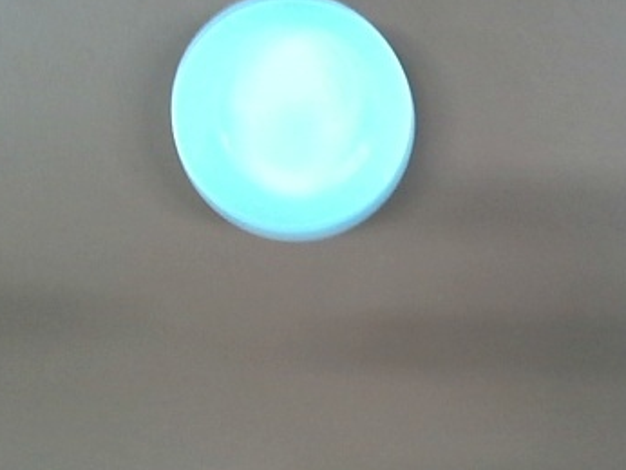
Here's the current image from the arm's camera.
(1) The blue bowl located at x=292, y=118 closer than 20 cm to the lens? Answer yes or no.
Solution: No
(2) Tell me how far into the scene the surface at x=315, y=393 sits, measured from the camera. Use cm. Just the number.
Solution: 43.4
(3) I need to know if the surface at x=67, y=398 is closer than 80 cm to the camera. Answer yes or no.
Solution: Yes
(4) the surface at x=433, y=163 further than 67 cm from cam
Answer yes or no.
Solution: No
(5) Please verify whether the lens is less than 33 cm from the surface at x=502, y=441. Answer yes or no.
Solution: No
